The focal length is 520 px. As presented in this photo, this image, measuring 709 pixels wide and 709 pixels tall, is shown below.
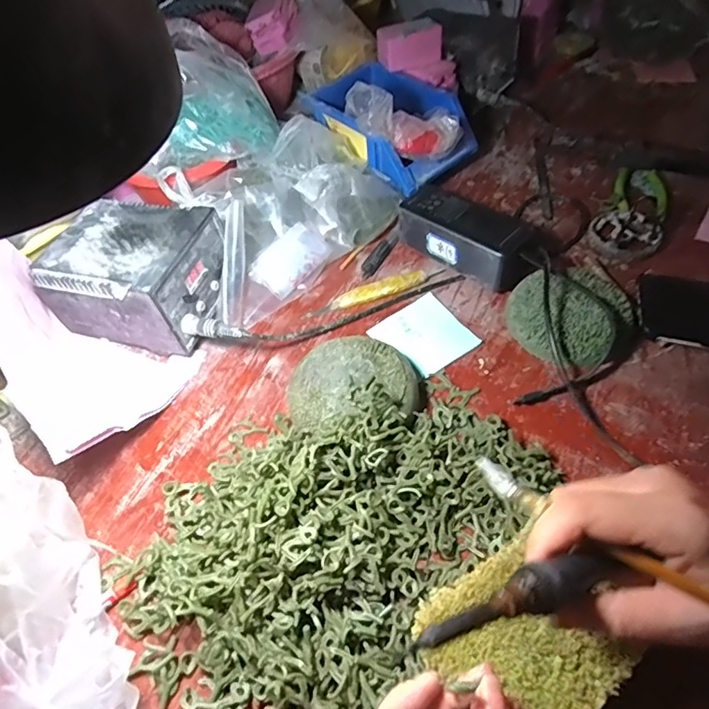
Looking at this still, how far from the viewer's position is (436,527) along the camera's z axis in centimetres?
36.6

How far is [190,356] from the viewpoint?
0.493m

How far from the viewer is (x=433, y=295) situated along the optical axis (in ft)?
1.676

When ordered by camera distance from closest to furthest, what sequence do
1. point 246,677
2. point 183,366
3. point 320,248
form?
point 246,677 < point 183,366 < point 320,248

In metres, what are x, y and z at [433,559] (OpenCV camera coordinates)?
(0.055, 0.144, 0.364)

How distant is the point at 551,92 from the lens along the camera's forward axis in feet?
2.508

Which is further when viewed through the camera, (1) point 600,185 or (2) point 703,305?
(1) point 600,185

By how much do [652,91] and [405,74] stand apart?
0.378m

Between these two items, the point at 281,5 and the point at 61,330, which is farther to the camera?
the point at 281,5

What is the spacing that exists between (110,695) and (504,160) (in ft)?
2.153

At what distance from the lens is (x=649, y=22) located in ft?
2.421

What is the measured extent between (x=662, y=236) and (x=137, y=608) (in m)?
0.580

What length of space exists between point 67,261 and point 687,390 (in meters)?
0.544

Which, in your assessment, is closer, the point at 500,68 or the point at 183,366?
the point at 183,366

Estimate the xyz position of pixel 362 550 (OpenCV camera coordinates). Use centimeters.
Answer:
(0.5, 12.9, 34.1)

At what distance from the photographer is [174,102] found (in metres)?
0.174

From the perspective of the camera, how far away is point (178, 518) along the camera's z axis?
389 millimetres

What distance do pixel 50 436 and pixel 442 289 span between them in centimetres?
36.5

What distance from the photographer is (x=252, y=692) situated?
1.050 ft

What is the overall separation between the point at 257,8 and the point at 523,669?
76.5cm

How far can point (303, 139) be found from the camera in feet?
1.896

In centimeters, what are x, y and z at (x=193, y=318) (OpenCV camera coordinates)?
(-14.6, -3.3, 46.9)

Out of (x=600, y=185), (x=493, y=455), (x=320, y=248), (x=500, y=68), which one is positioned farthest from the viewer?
(x=500, y=68)
